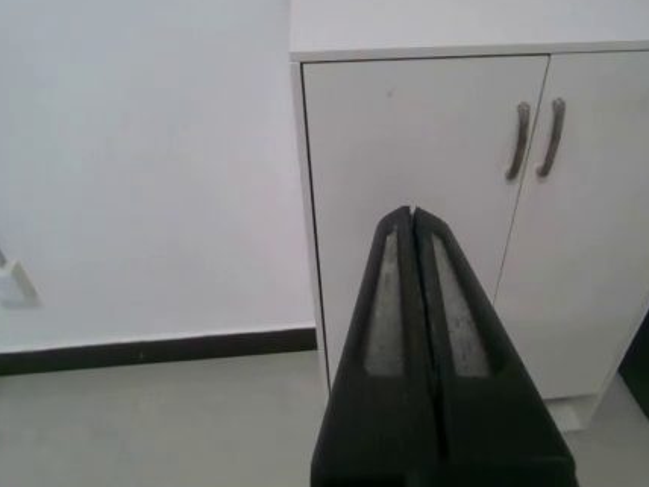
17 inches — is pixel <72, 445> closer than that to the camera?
No
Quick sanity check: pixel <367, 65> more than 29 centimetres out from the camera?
Yes
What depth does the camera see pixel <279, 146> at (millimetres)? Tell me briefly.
The estimated depth of pixel <279, 146> from the camera is 770 millimetres.
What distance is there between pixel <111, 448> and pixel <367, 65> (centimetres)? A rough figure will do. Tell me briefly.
The actual distance between pixel <111, 448> and pixel <367, 65> is close to 85 centimetres.
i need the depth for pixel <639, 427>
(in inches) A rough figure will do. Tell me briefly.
The distance from the camera to pixel <639, 427> is 35 inches.
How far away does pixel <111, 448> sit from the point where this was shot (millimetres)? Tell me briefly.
In camera coordinates, pixel <111, 448> has a depth of 942 millimetres.
